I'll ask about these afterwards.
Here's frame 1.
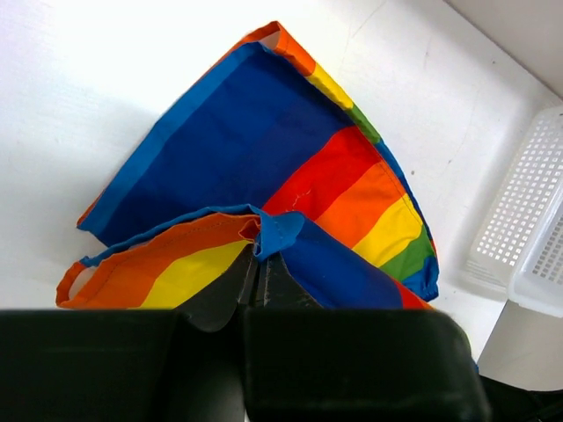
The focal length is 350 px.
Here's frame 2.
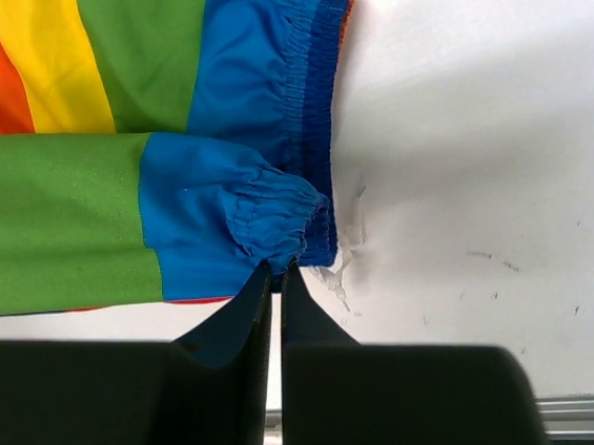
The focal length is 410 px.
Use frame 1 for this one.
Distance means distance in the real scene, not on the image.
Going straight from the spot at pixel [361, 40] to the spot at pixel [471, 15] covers 16.5 centimetres.
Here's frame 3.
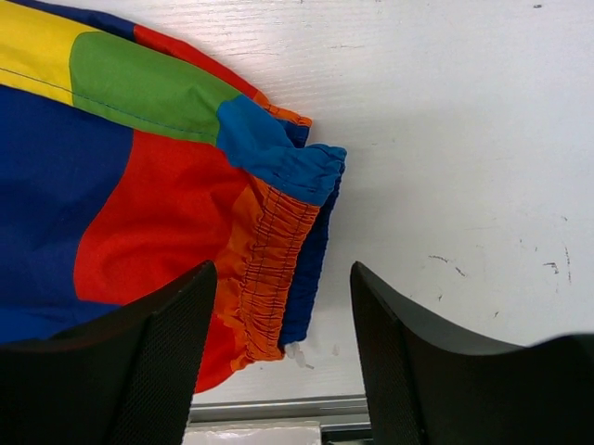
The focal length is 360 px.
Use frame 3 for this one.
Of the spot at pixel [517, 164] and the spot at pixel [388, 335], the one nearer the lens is the spot at pixel [388, 335].
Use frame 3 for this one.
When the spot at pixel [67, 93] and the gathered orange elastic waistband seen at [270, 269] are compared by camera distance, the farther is the gathered orange elastic waistband seen at [270, 269].
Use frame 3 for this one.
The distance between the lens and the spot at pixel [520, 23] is 19.7 centimetres.
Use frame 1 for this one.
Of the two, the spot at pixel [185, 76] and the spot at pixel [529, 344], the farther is the spot at pixel [529, 344].
